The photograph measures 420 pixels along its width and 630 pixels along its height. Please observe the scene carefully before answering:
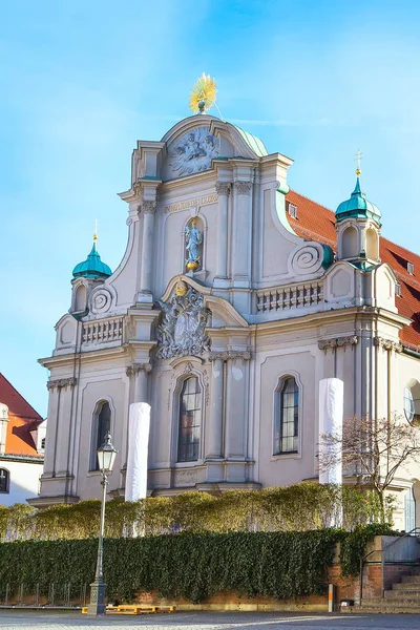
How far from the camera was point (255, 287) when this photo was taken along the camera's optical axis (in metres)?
43.6

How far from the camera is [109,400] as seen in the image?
155 feet

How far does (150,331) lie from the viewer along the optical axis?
45812mm

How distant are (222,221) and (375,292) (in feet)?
25.4

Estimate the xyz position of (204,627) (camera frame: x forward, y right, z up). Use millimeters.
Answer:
(22703, -115, -6219)

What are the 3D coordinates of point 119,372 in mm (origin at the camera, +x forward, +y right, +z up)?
(47281, -3766, -2373)

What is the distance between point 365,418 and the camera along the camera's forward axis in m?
38.4

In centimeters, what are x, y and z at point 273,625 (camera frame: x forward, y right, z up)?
(2275, 127, -619)

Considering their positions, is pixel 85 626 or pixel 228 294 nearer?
pixel 85 626

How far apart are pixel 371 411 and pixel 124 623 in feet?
50.3

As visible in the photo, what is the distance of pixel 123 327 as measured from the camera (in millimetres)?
47031

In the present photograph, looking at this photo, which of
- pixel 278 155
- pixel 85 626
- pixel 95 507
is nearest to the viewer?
pixel 85 626

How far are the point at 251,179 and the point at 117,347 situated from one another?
29.5ft

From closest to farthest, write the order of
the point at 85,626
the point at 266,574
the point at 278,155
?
the point at 85,626 < the point at 266,574 < the point at 278,155

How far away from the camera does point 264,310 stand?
1699 inches

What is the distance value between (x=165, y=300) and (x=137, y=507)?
39.8 ft

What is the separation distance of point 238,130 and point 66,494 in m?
16.5

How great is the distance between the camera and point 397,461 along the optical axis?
39.2 m

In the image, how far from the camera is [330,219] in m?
51.2

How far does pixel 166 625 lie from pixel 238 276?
21.1 meters

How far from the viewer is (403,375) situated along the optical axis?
41562mm

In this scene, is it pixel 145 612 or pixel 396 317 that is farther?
pixel 396 317

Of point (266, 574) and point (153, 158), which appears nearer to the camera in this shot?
point (266, 574)
